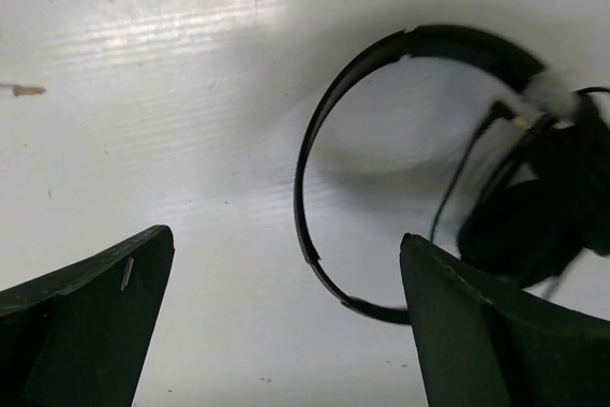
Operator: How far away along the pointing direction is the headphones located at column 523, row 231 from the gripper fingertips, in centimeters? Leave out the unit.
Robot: 3.6
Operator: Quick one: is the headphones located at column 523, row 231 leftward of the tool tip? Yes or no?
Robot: No
